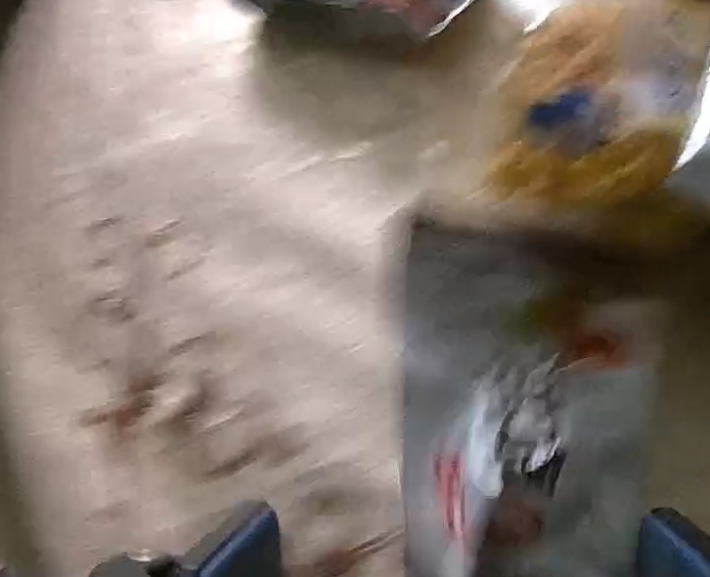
Operator: Could you figure out which of pixel <156, 258> and pixel <507, 358> is farther away?
Robot: Pixel <156, 258> is the more distant one.
Operator: Which has the larger distance to the camera, pixel <85, 361> or pixel <607, 181>?
Robot: That would be pixel <85, 361>.
Operator: what is distance between pixel <204, 430> and pixel <607, 181>
No need to be exact.
Robot: 11 centimeters or so.
